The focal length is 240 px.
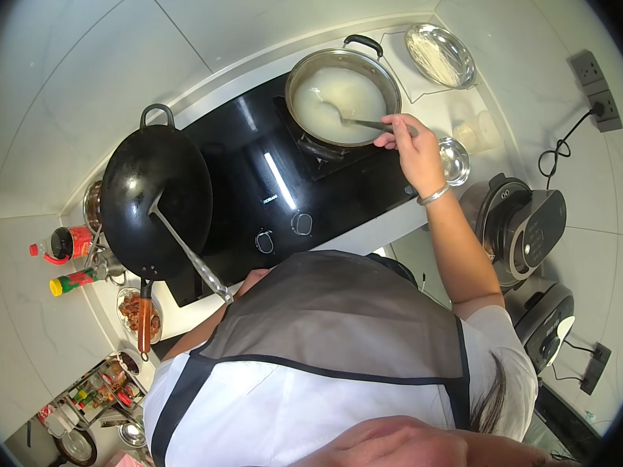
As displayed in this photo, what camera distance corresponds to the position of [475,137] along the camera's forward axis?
531mm

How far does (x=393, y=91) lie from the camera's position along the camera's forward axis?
38.4 cm

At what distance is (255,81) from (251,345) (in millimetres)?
609

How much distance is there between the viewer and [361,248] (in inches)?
21.78

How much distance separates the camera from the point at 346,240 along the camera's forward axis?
22.07 inches

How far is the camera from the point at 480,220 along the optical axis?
0.437m

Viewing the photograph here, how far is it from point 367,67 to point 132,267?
666 millimetres

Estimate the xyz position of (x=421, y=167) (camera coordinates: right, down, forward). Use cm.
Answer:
(14.9, -8.8, 28.9)

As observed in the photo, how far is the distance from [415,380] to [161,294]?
0.678 meters

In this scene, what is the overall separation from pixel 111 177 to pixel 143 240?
0.630 ft

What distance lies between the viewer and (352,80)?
432 mm

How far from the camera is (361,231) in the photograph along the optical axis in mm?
574

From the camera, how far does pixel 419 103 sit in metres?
0.540

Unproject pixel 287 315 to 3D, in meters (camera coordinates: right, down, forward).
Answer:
(-0.025, 0.088, 0.246)

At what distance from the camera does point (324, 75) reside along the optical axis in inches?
16.96

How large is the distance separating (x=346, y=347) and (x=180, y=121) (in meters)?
0.670

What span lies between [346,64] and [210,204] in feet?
1.322

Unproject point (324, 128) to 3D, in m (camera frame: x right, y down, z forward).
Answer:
(0.028, -0.209, 0.445)
